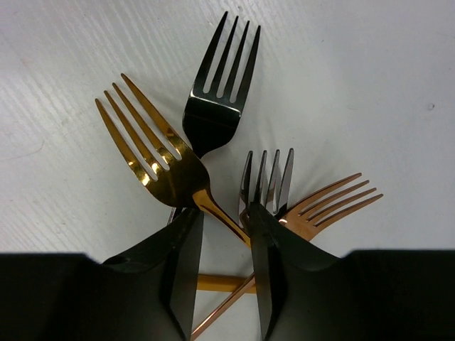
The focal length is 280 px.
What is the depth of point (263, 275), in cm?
9.3
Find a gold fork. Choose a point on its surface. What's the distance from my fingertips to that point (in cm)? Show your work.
Where the fingertips would meet: pixel (225, 208), depth ≈ 14.9 cm
Gold fork: pixel (182, 186), depth ≈ 12.6 cm
Forward = object depth - fingertip depth = 12.6 - 14.9 = -2.3 cm
Right of the fingertips ≈ -1.9 cm
Down from the fingertips ≈ -1.3 cm
Distance = sqrt(forward^2 + right^2 + down^2) = sqrt((-2.3)^2 + (-1.9)^2 + (-1.3)^2) = 3.3 cm
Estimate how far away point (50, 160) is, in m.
0.14
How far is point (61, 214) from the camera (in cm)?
14.6
